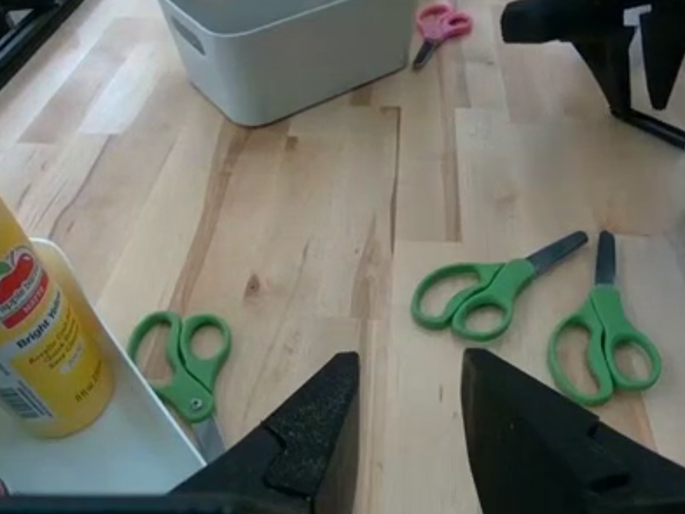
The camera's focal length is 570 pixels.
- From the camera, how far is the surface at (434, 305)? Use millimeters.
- 328mm
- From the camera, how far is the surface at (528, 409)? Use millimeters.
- 77mm
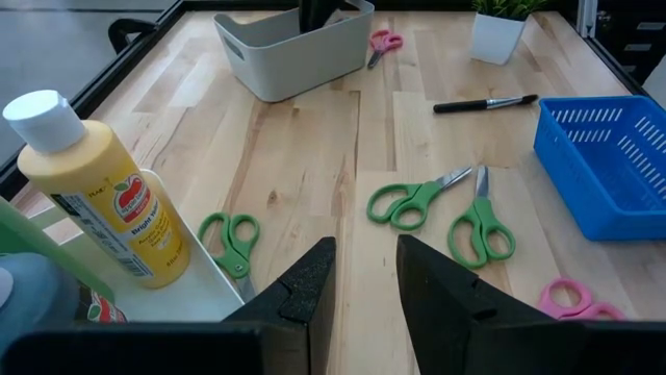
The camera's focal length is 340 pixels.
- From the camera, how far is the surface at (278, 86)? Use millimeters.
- 433mm
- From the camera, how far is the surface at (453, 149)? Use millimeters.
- 383mm
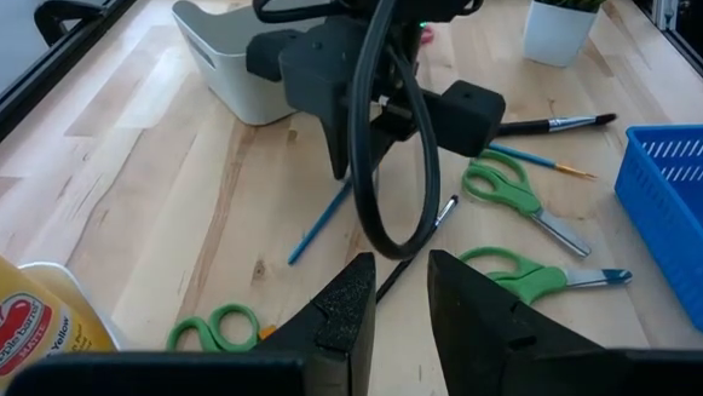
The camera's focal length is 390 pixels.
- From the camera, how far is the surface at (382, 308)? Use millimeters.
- 262mm
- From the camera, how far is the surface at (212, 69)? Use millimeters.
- 366mm
